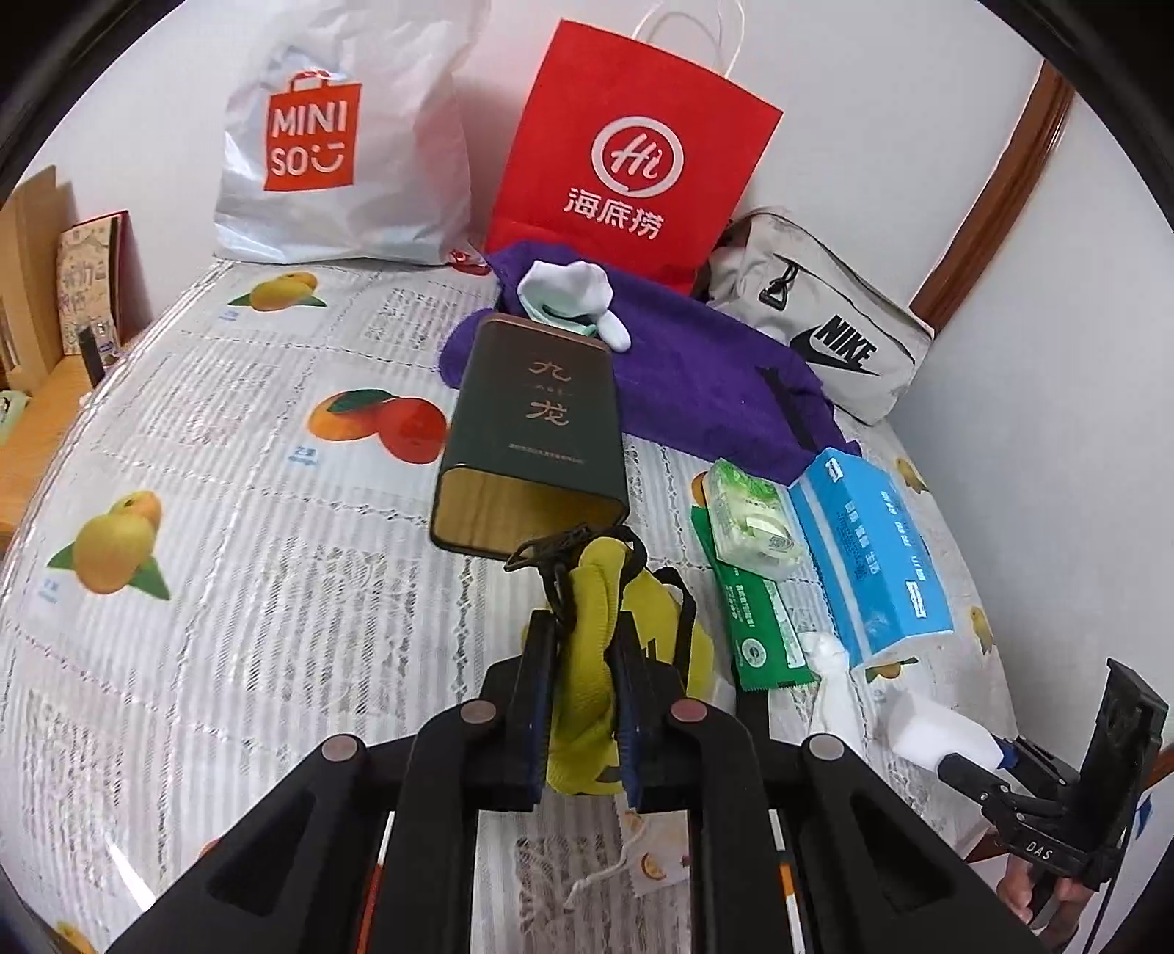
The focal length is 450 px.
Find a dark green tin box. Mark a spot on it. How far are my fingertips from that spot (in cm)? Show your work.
Where the fingertips would meet: pixel (579, 627), depth: about 13.1 cm
Dark green tin box: pixel (531, 425), depth: about 18.8 cm
Ahead = object depth - fingertip depth = 18.8 - 13.1 = 5.7 cm
Right of the fingertips: about -2.0 cm
Down from the fingertips: about -7.0 cm
Straight-line distance = sqrt(ahead^2 + right^2 + down^2) = sqrt(5.7^2 + (-2.0)^2 + (-7.0)^2) = 9.2 cm
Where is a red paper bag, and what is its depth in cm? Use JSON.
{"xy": [630, 169], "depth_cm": 33.2}
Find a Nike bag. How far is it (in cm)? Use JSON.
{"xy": [821, 330], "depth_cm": 44.5}
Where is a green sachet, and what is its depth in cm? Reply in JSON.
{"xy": [756, 616], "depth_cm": 24.0}
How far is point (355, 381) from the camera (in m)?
0.250
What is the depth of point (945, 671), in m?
0.289
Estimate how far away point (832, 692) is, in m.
0.220
